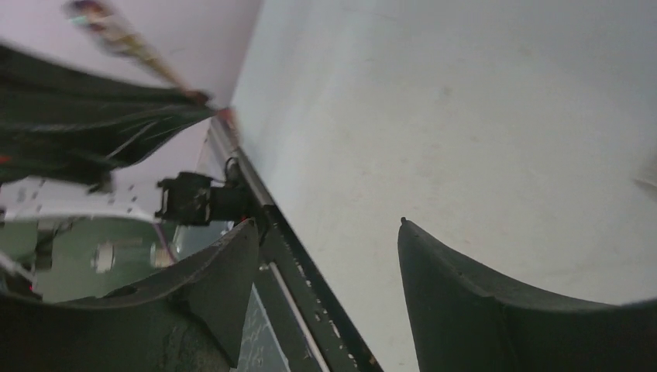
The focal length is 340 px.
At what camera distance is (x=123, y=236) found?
2.903 feet

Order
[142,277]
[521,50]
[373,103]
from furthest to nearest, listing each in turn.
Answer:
[142,277] > [373,103] > [521,50]

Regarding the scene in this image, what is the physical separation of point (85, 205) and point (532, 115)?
0.555m

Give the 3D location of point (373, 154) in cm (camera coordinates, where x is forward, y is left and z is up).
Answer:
(38.4, -4.8, 3.6)

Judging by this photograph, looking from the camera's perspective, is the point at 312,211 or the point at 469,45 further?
the point at 312,211

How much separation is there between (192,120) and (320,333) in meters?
0.315

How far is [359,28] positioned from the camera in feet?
1.381

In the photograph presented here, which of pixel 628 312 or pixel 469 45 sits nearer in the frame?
pixel 628 312

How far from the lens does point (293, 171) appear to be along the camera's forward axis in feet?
1.685

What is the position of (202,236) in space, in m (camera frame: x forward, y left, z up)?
(0.800, 0.309, -0.121)

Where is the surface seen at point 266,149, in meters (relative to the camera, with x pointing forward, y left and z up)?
(0.587, 0.113, 0.065)

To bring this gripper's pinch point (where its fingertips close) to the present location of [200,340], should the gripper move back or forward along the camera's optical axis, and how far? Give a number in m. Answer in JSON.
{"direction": "back", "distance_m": 0.068}

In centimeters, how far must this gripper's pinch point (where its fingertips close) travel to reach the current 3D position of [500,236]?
18.1

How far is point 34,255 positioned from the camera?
79.0cm

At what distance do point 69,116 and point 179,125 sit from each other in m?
0.064

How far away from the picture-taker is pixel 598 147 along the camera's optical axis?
0.722ft

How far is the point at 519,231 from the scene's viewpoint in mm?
254

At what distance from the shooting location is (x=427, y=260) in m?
0.103

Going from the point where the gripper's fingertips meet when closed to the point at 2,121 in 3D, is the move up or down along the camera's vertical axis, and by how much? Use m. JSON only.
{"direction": "up", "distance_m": 0.050}

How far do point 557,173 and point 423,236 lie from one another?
178mm

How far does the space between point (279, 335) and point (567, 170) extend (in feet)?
1.408

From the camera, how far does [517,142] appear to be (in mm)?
261

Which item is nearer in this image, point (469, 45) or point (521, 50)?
point (521, 50)

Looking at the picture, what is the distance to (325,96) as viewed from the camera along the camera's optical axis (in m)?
0.467

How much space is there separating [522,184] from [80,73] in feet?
1.026

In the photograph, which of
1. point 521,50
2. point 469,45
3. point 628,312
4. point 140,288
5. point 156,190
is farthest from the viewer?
point 156,190

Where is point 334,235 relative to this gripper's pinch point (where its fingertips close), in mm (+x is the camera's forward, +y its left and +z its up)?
(276, -5, -45)
